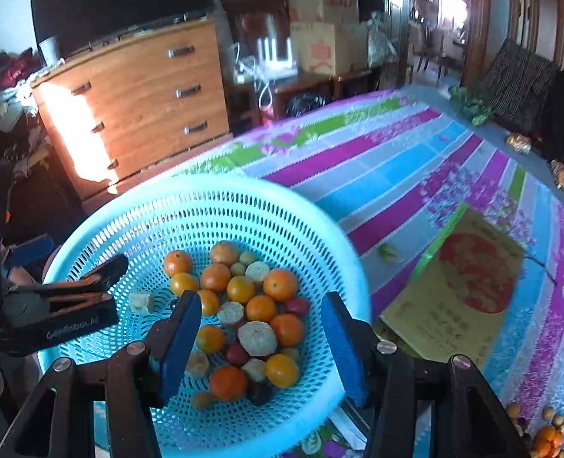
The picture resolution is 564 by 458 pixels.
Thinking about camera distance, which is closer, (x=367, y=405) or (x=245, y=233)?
(x=367, y=405)

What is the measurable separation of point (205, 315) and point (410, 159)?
1.835ft

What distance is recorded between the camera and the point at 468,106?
0.753 metres

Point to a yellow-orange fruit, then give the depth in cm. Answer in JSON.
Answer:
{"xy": [282, 370], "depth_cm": 24.0}

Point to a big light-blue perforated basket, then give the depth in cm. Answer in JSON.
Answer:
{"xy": [306, 244], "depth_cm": 32.0}

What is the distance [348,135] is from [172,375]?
659mm

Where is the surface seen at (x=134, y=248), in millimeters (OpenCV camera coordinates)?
(-205, 28, 330)

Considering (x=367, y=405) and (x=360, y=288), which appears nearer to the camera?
(x=367, y=405)

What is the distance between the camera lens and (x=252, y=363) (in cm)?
25.6

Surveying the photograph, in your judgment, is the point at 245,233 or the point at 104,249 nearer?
the point at 104,249

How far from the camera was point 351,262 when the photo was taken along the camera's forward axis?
25.9cm

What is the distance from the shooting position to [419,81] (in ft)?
9.386

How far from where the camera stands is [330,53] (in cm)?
123.7

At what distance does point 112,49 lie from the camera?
25.30 inches

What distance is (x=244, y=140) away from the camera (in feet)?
1.980

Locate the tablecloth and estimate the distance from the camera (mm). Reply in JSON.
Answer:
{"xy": [393, 157], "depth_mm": 576}

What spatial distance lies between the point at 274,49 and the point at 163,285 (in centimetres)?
135.9

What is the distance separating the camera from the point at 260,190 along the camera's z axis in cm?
34.1

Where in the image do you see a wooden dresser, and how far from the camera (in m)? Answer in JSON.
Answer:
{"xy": [141, 105], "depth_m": 0.857}

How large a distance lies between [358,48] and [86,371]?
1.820 meters

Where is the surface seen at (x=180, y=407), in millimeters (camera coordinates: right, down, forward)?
(-107, 197, 227)
